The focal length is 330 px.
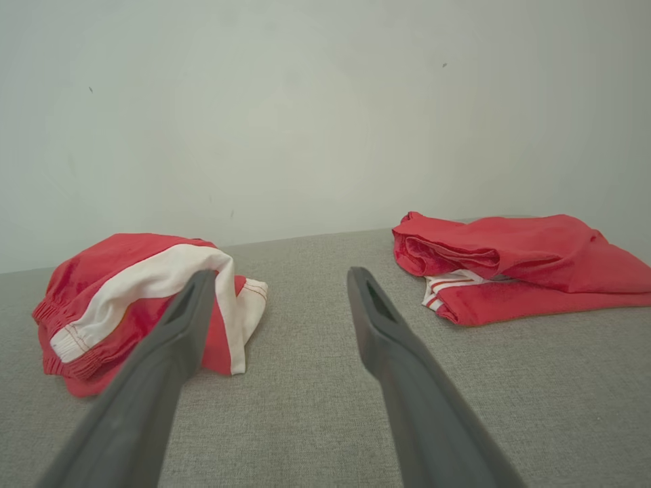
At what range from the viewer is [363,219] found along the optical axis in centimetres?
62.5

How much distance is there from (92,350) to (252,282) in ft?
0.416

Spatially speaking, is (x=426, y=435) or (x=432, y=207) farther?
(x=432, y=207)

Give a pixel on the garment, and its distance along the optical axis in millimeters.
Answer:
[142,304], 215 millimeters

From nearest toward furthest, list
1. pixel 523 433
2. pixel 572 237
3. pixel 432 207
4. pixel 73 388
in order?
pixel 523 433 < pixel 73 388 < pixel 572 237 < pixel 432 207

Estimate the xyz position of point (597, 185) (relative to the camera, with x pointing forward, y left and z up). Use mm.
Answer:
(622, -478, 102)

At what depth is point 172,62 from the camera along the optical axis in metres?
0.513

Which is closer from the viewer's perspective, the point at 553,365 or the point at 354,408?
the point at 354,408

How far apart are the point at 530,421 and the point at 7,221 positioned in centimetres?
85.2

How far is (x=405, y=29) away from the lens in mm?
522

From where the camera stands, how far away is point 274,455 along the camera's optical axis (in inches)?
7.24

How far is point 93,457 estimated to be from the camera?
0.048 meters

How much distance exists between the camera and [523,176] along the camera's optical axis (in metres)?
0.612

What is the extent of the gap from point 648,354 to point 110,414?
1.057 feet

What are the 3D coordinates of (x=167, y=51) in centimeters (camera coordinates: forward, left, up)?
(50.8, 24.4, 30.0)

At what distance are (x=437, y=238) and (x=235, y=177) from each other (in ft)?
1.240

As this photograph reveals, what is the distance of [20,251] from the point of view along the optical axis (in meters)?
0.604

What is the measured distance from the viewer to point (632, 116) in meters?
0.584
